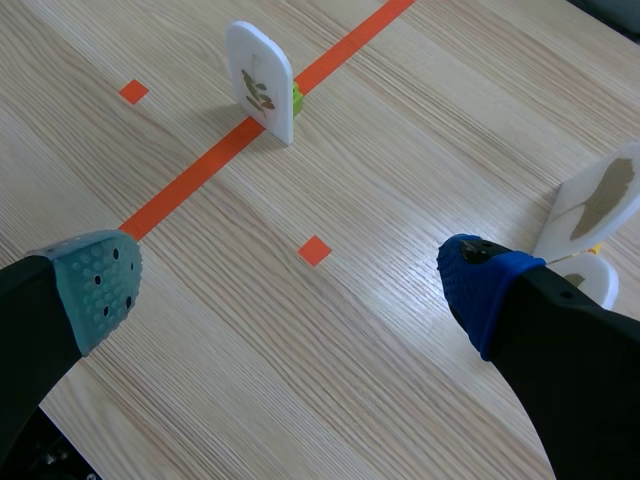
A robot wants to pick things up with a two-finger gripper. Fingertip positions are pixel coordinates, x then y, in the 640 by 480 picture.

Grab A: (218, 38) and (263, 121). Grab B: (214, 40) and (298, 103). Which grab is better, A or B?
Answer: B

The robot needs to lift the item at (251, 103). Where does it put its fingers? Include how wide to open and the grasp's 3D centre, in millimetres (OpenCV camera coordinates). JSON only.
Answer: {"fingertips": [[210, 44], [306, 96]], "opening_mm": 84, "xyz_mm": [-50, -124, 286]}

